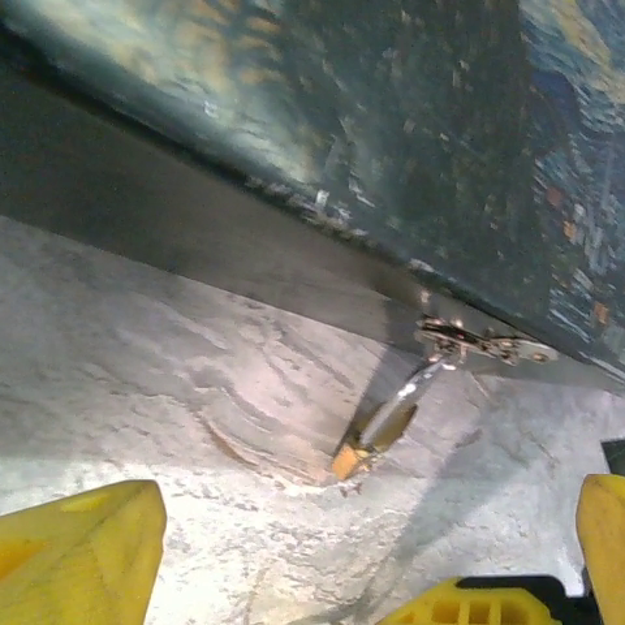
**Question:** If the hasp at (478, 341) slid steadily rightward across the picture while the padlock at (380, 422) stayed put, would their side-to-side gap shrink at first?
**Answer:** no

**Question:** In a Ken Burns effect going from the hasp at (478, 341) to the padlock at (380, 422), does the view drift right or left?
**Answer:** left

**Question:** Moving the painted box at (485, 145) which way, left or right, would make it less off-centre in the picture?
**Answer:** left

